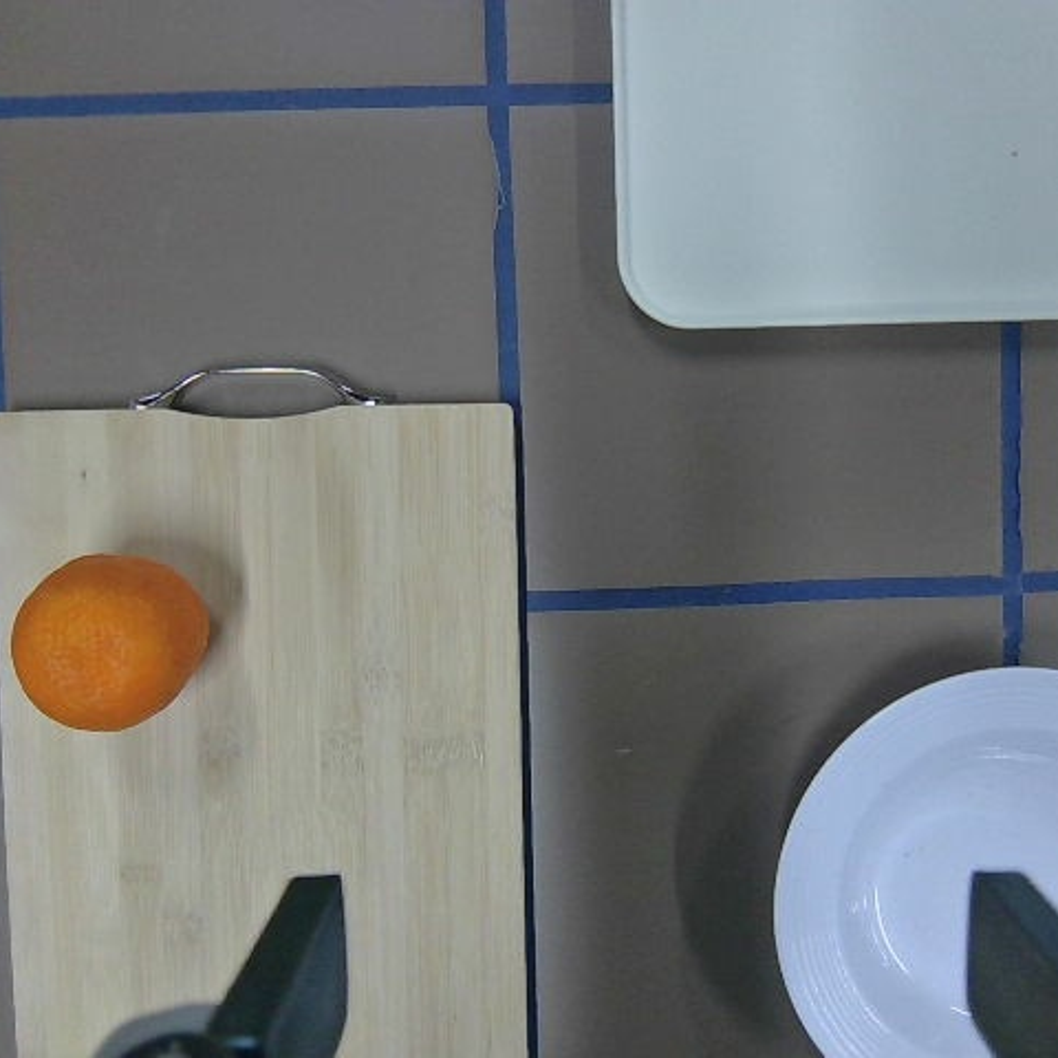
Input: Depth reading at the orange in meters? No need to be exact.
Output: Roughly 0.41 metres.
Input: To grasp the orange, what opening width is needed in meters? No need to be exact.
Output: Somewhere near 0.08 metres.
